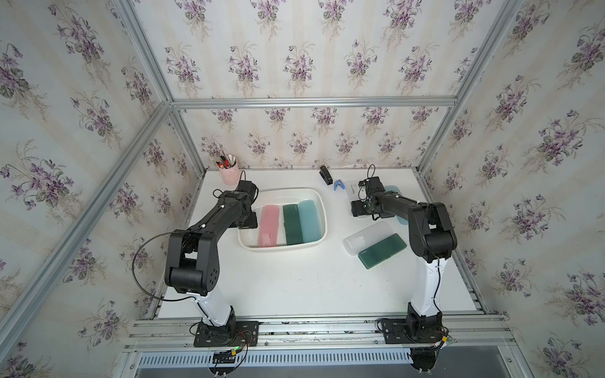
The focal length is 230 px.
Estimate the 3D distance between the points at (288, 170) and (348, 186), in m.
0.334
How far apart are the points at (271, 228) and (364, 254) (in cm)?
39.6
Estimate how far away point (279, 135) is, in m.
1.115
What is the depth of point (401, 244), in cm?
93.2
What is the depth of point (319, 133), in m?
1.120
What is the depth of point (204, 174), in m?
1.230
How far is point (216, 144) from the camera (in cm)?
114.5
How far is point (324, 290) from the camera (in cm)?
83.9
